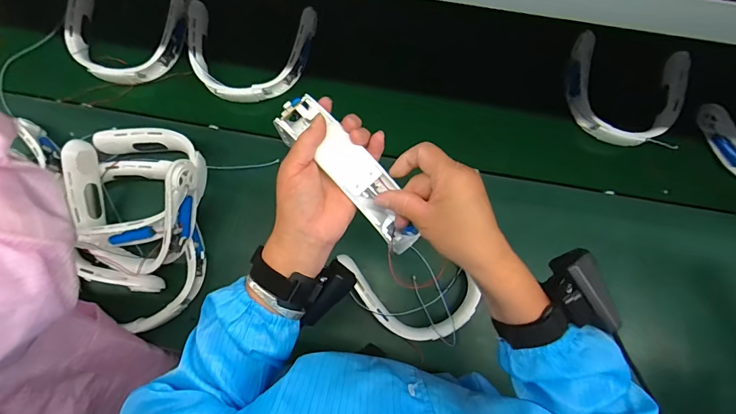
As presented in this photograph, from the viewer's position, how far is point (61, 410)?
1.764 feet

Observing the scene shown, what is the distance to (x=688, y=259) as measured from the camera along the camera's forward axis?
812mm

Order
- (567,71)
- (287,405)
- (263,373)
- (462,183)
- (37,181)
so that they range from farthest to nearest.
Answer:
(567,71) → (37,181) → (263,373) → (462,183) → (287,405)

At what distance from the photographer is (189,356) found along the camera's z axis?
0.380 m

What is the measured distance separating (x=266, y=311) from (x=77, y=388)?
0.395 metres

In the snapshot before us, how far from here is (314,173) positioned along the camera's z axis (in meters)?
0.363

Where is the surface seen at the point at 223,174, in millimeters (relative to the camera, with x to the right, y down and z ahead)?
(-259, -59, 711)

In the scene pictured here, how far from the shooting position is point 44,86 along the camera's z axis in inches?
30.08

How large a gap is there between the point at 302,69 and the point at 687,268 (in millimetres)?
877

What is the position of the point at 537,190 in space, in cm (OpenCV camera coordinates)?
(32.9, -3.2, 77.3)

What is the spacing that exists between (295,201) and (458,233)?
145 millimetres

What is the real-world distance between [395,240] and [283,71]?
17.51 inches

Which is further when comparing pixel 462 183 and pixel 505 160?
pixel 505 160

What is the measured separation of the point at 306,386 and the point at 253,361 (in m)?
0.088

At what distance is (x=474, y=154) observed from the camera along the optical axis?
870 millimetres

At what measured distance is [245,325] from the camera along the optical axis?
1.216 feet

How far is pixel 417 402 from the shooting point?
32.4cm

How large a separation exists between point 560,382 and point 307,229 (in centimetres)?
25.5

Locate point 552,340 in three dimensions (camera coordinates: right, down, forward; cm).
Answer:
(15.9, 11.5, 34.2)

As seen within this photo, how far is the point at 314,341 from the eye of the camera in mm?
670

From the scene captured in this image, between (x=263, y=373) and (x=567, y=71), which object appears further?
(x=567, y=71)

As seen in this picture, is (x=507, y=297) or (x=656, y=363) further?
(x=656, y=363)

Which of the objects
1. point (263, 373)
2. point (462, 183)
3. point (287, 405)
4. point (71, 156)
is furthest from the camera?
point (71, 156)
